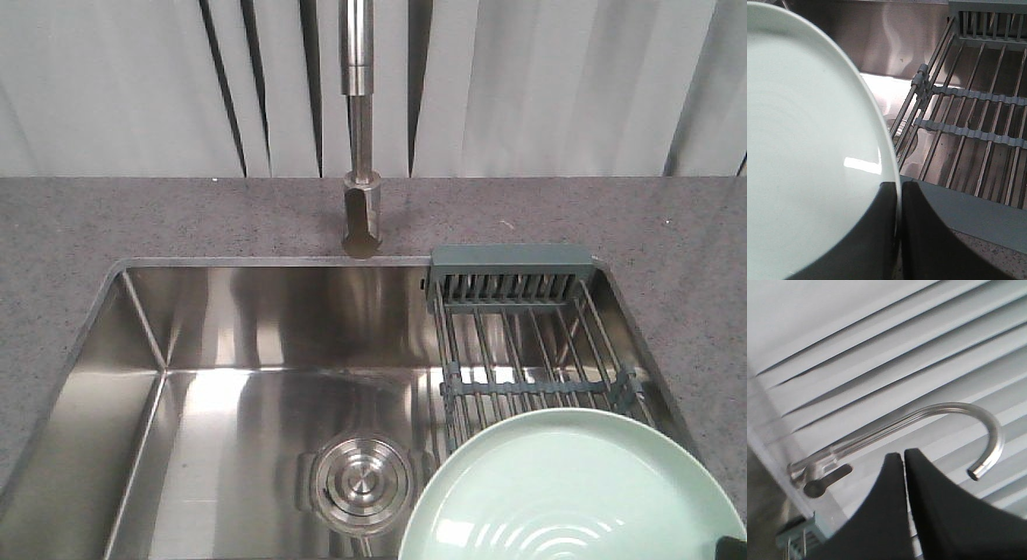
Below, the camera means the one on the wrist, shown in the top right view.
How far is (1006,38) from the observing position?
17.15 inches

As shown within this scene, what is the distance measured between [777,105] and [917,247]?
4.50 inches

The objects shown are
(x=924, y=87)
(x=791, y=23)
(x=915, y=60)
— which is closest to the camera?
(x=791, y=23)

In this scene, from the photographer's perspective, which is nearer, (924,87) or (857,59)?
(924,87)

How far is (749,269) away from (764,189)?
0.04 meters

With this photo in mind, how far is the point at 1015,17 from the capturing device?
1.381ft

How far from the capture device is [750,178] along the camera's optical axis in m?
0.16

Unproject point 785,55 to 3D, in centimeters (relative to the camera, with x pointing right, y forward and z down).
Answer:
(-5.3, 15.3, -4.5)

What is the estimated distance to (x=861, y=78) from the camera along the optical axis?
0.442ft

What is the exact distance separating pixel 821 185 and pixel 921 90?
34.8cm

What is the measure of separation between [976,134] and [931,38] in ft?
0.81

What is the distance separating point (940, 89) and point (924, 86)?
38 millimetres

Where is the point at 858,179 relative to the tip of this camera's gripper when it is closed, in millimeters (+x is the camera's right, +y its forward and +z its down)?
(-20, 21, -7)

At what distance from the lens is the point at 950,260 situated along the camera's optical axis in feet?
0.21

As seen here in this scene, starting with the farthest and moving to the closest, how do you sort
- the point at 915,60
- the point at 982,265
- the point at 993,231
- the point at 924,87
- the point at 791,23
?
the point at 915,60 > the point at 924,87 > the point at 993,231 > the point at 791,23 > the point at 982,265

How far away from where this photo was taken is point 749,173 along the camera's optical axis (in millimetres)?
157

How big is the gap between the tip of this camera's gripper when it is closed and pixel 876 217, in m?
0.04

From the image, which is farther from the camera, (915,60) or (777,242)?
(915,60)

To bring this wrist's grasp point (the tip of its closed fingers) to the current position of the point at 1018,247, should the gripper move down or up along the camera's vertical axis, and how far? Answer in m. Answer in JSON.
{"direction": "down", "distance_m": 0.061}

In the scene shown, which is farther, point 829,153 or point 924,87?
point 924,87

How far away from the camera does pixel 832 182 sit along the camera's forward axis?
146 millimetres

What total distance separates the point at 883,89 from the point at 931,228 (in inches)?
22.83

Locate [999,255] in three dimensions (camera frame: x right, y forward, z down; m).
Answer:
(0.095, 0.242, 0.098)

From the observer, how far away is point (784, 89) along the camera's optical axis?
15.3 centimetres

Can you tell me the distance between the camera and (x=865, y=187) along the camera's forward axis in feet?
0.46

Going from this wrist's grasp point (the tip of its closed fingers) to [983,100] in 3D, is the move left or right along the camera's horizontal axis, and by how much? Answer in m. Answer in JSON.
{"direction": "right", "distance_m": 0.143}

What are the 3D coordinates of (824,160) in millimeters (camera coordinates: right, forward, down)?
(-32, 147, 10)
